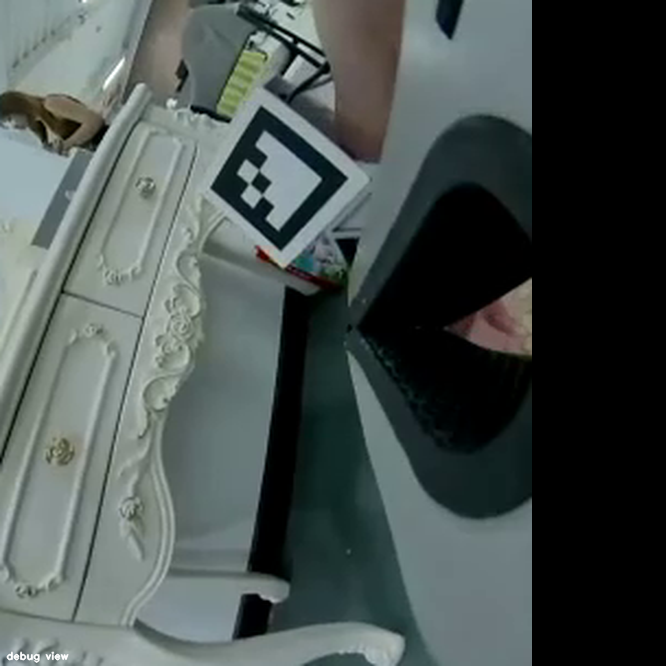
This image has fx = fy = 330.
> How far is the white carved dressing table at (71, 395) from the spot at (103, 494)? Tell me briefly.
Estimated: 12.4 centimeters.
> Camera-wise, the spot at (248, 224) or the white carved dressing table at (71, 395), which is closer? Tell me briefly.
The spot at (248, 224), by the look of it.
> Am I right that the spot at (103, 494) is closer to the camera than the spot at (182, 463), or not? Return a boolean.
True
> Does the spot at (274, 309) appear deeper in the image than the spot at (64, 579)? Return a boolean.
True
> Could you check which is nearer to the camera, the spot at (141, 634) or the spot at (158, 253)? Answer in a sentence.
It looks like the spot at (141, 634) is nearer.
